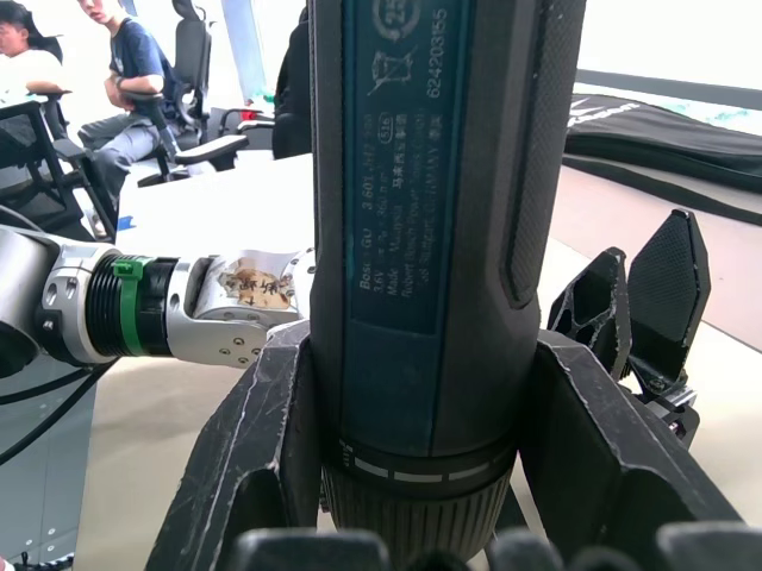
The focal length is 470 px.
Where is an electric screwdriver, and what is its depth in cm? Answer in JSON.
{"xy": [441, 98], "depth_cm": 5.7}
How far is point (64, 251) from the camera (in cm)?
24.4
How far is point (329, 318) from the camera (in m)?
0.071
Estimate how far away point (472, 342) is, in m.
0.066
